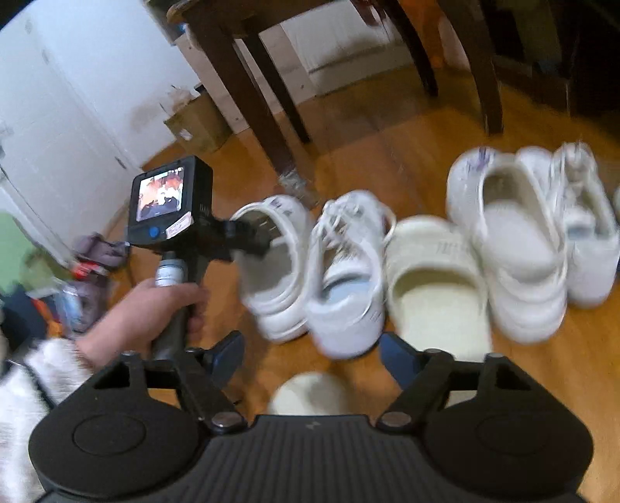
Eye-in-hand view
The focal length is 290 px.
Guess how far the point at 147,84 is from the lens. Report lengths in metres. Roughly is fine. About 1.35 m
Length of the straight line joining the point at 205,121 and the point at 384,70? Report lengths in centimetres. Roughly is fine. About 89 cm
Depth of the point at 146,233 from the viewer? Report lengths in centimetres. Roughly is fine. About 23 cm
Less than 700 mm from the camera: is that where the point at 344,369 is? Yes
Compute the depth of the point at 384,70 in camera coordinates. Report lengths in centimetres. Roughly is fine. About 103 cm
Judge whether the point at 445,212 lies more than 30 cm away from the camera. Yes
